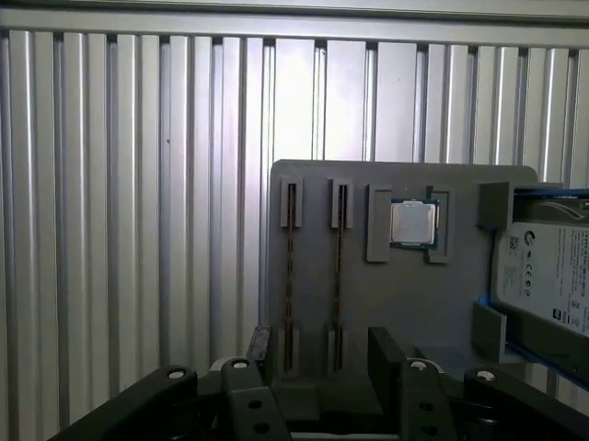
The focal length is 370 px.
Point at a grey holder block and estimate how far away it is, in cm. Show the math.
Location: (379, 193)
Opposite edges: (379, 185), (379, 262)
Size in pixels = 262 − 185 = 77 px
Actual size ≈ 5.7 cm
Distance = focal length × actual size ÷ size in pixels = 370 × 5.7 ÷ 77 = 27.4 cm
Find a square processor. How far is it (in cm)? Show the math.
Location: (414, 218)
Opposite edges: (413, 248), (415, 200)
Size in pixels = √((415 − 413)² + (248 − 200)²) = 48 px
Actual size ≈ 3.6 cm
Distance = focal length × actual size ÷ size in pixels = 370 × 3.6 ÷ 48 = 27.8 cm
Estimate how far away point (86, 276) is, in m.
0.282
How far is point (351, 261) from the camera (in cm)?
27.8
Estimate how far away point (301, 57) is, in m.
0.275
